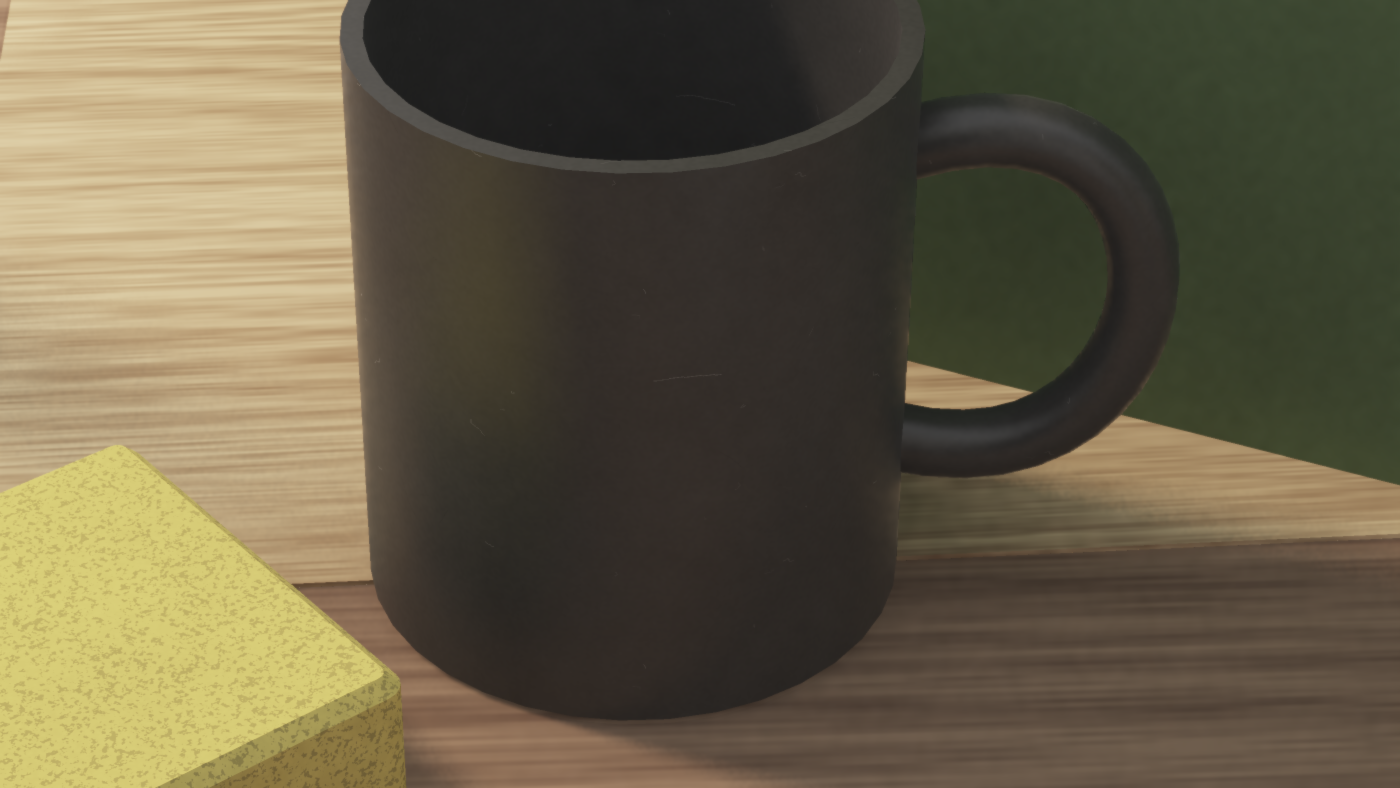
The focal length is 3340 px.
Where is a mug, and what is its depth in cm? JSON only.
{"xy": [679, 330], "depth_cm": 42.0}
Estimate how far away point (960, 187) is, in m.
0.51
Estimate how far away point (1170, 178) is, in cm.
49.0
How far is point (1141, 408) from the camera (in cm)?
51.4
